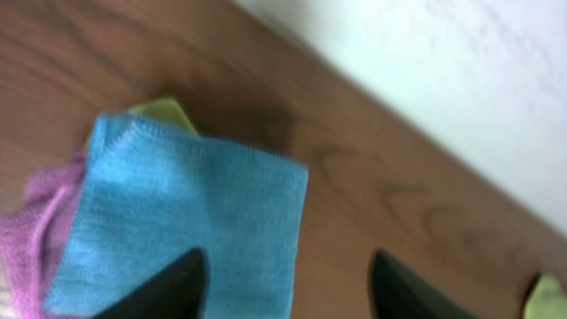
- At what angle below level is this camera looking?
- 64 deg
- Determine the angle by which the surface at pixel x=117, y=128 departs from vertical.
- 58 deg
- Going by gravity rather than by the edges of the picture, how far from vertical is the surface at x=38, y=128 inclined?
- 90 deg
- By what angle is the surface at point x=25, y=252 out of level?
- 11 deg
